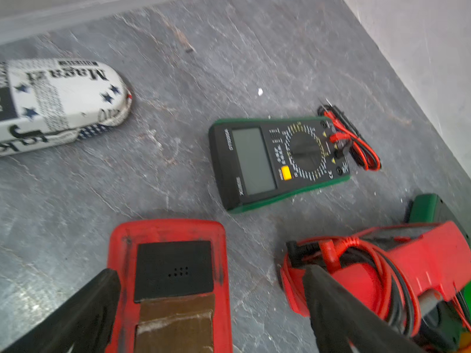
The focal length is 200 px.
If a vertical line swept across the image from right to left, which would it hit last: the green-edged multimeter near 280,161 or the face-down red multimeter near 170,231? the face-down red multimeter
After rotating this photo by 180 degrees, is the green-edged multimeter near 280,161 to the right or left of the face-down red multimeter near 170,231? left
